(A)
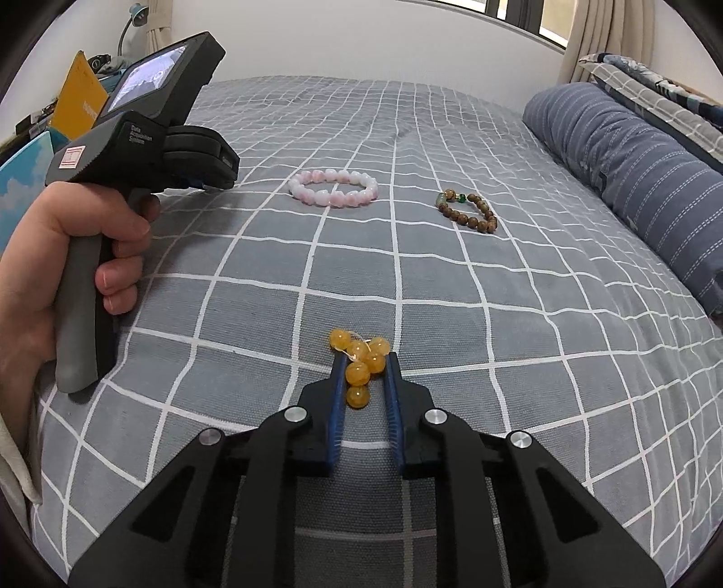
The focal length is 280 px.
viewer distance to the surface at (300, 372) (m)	0.109
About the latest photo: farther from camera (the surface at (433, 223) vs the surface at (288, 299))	surface at (433, 223)
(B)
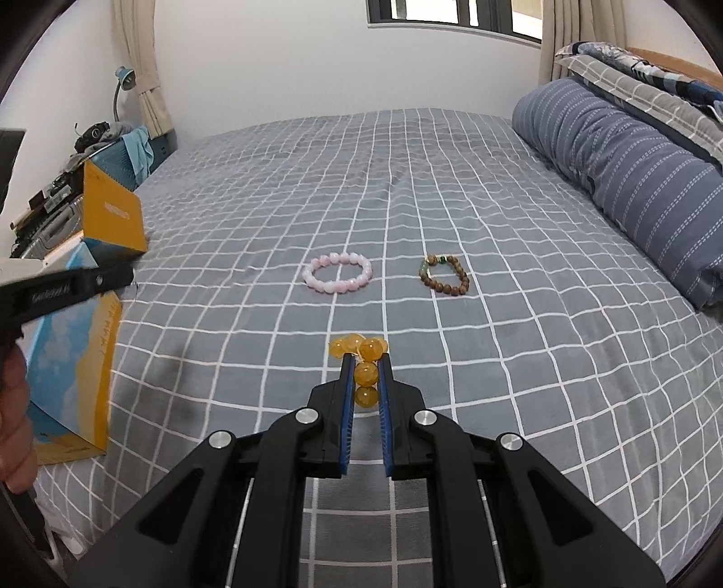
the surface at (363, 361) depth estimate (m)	0.112
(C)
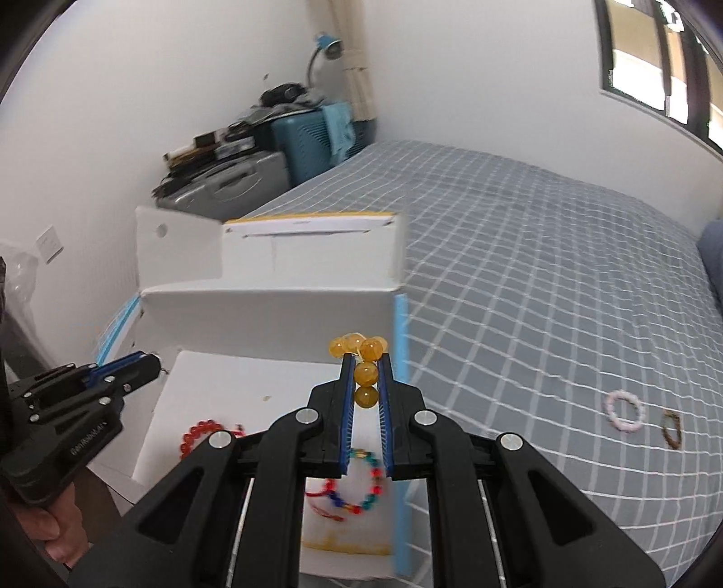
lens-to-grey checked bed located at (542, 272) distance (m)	0.481
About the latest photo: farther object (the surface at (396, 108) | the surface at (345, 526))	surface at (396, 108)
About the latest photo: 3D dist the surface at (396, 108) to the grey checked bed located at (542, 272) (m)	0.988
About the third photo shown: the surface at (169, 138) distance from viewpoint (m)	0.669
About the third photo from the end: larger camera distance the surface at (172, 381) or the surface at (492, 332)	surface at (492, 332)
